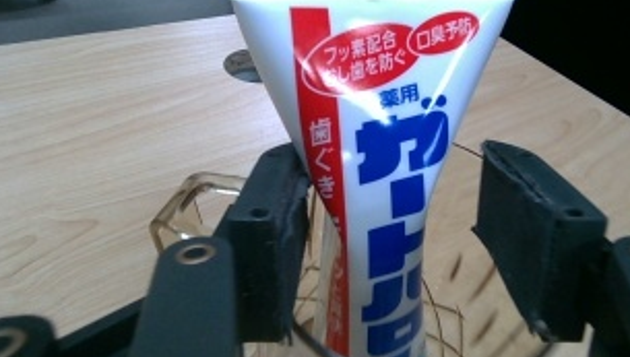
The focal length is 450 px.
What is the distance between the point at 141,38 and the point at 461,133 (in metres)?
0.25

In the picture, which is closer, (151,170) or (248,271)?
(248,271)

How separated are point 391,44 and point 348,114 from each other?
1.4cm

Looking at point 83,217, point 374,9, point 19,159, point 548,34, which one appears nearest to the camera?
point 374,9

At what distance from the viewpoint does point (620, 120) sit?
33.5cm

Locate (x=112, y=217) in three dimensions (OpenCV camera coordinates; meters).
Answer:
(-0.098, 0.019, 0.226)

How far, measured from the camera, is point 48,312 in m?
0.19

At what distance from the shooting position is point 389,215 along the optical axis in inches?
3.30

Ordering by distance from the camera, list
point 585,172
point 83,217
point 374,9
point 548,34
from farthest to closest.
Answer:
point 548,34 > point 585,172 > point 83,217 > point 374,9

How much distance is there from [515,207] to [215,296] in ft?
0.19

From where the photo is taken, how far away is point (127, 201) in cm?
23.5

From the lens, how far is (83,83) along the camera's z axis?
0.985 ft

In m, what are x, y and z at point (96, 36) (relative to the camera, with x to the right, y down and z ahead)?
(-0.165, -0.108, 0.345)

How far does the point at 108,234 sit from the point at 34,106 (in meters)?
0.12

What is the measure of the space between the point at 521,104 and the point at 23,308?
334mm

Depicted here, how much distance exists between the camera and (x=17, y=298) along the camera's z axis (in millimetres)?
194

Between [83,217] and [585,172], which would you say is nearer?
[83,217]

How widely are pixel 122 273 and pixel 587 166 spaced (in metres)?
0.29

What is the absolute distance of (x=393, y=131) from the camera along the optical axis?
0.255 ft

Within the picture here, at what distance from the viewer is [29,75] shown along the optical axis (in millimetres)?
302

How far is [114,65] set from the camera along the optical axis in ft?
1.05

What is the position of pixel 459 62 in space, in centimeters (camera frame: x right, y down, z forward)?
(2.5, -2.0, 7.5)

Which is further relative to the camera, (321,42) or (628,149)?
(628,149)
